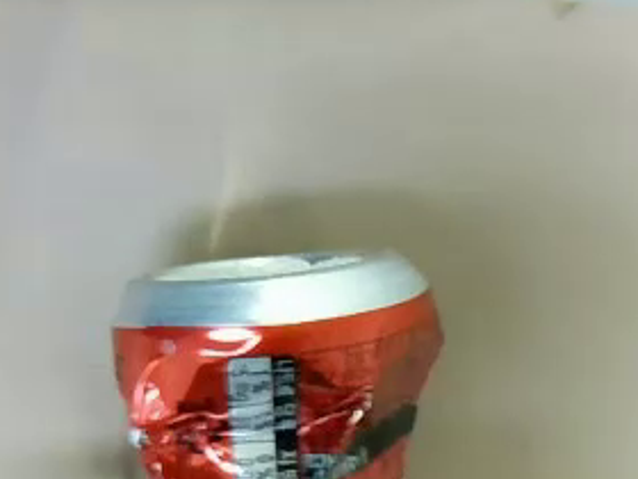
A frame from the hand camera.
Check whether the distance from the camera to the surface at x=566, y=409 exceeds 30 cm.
No
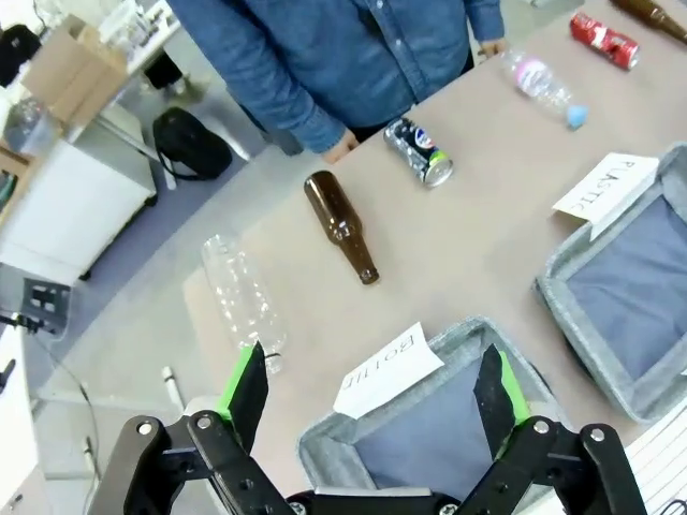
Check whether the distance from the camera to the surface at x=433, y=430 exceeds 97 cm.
No
